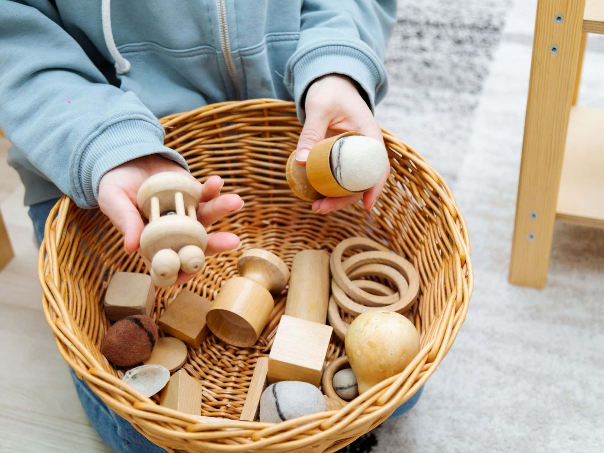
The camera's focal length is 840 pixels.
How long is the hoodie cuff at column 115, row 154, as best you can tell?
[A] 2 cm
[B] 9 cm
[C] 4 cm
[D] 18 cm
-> [B]
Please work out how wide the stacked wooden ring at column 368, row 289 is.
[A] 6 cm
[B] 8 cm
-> [B]
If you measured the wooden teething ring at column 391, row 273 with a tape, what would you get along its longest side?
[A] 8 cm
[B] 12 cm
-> [A]
